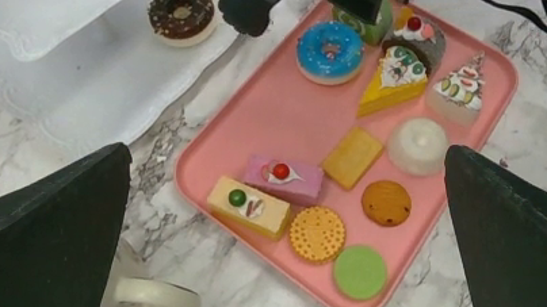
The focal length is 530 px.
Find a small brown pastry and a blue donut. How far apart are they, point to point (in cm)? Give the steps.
Small brown pastry: at (184, 16), depth: about 54.5 cm
Blue donut: at (328, 46), depth: about 52.5 cm
Offset in the image plane: about 15.0 cm
Depth offset = 54.5 - 52.5 = 2.0 cm
Distance = sqrt(offset in the image plane^2 + depth offset^2) = sqrt(15.0^2 + 2.0^2) = 15.1 cm
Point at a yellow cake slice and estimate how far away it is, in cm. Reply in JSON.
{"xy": [401, 77], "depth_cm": 49.8}
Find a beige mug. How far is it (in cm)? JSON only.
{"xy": [136, 299], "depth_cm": 34.7}
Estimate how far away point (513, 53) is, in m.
0.562
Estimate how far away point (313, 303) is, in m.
0.435
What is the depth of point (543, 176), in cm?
49.5
